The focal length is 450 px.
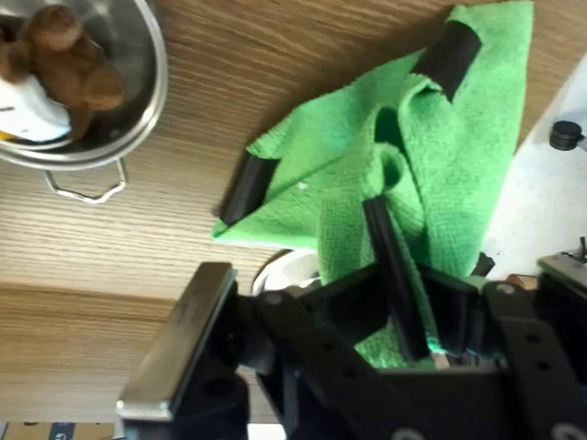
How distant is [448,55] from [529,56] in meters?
0.074

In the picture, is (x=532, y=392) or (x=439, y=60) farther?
(x=439, y=60)

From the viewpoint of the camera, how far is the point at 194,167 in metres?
0.245

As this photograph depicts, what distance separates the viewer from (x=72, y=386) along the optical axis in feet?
1.165

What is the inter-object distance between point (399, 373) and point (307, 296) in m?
0.041

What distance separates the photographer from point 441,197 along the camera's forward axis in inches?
6.18

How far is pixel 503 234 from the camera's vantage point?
1289mm

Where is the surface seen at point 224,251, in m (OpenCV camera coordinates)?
(-0.044, 0.020, 0.287)

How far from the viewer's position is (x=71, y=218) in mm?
256

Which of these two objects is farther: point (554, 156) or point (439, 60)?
point (554, 156)

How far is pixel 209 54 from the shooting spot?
208 mm

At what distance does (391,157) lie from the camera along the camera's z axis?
0.149 m

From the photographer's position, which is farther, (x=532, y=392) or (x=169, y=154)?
(x=169, y=154)

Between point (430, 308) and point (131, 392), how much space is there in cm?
9.1

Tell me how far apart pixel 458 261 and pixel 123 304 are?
0.233 m

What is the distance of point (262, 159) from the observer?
0.790 feet

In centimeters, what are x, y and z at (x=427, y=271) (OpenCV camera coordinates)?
(4.4, 1.7, 14.6)
